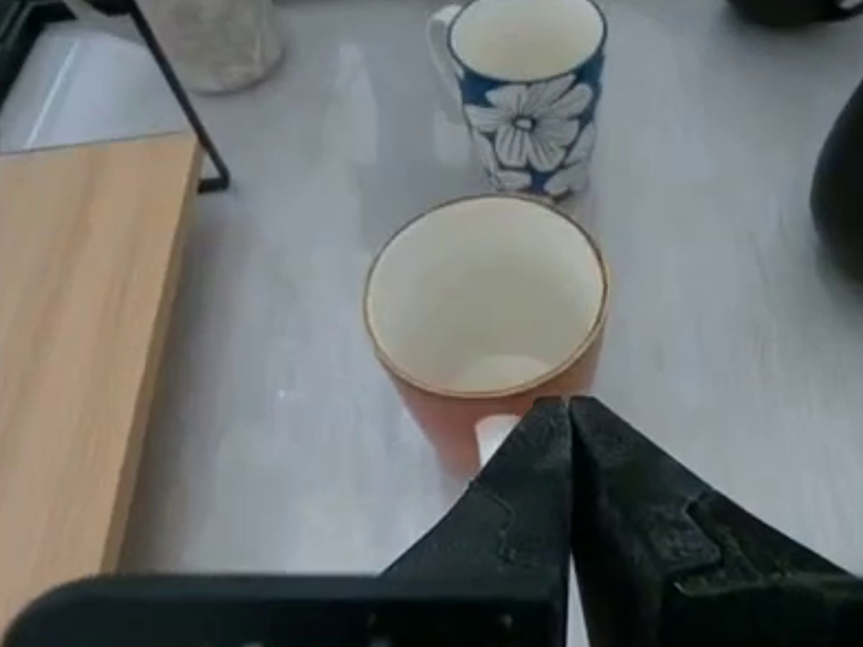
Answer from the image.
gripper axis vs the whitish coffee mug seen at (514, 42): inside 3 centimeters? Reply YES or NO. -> NO.
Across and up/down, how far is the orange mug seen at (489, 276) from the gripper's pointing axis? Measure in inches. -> Left: 0.6 inches, down: 1.1 inches.
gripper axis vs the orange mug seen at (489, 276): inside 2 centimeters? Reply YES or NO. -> NO.
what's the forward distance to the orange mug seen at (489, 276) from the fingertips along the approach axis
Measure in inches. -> Approx. 7.3 inches.
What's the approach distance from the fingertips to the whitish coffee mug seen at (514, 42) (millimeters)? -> Approx. 307 millimeters.
